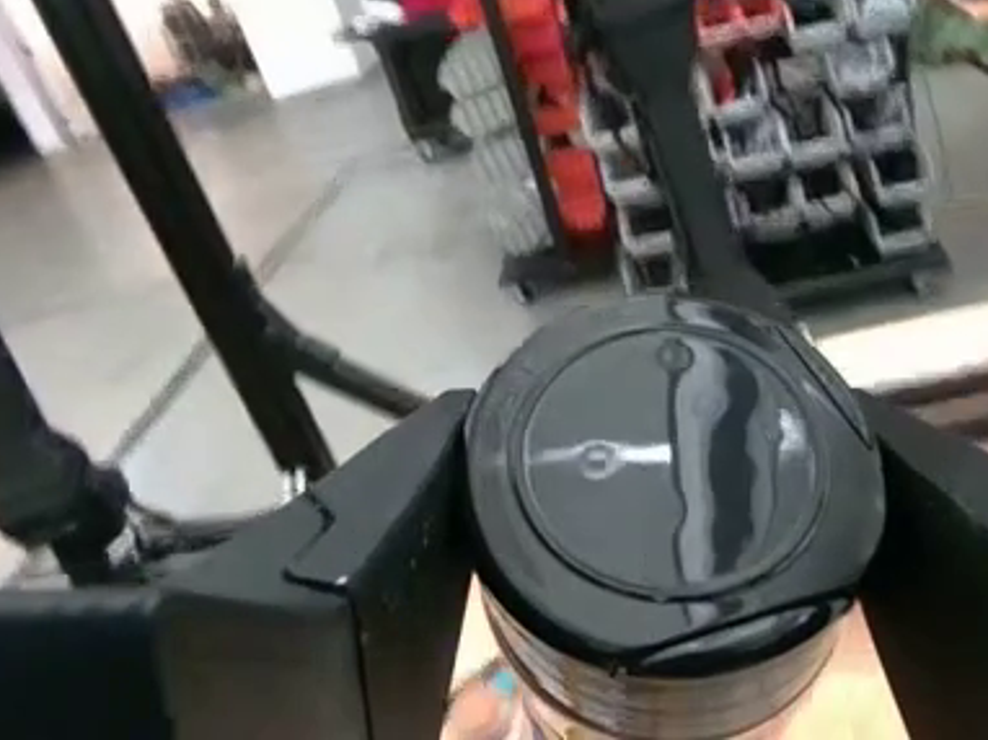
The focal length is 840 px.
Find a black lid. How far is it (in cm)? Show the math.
Location: (676, 472)
Endpoints: (473, 513), (878, 455)
Apparent span = sqrt((878 - 473)^2 + (513 - 455)^2) = 409 px
Actual span: about 4.2 cm
Depth = focal length * actual span / apparent span = 840 * 4.2 / 409 = 8.6 cm
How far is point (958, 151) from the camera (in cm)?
304.7
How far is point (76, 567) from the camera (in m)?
0.743
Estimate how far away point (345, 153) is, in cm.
514.3
